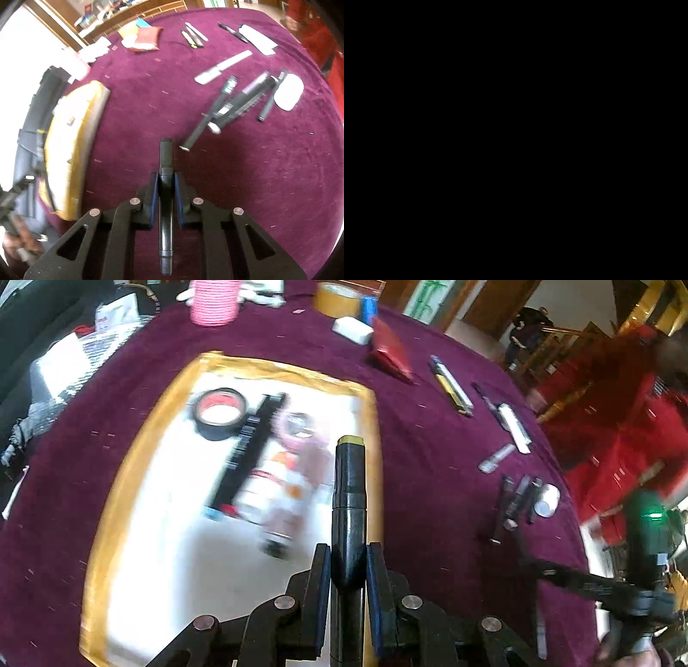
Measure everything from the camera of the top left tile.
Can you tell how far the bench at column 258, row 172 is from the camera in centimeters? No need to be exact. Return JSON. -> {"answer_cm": 13}
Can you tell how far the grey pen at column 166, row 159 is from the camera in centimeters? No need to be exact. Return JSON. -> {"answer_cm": 13}
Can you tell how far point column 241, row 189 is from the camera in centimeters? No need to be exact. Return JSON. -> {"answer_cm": 13}
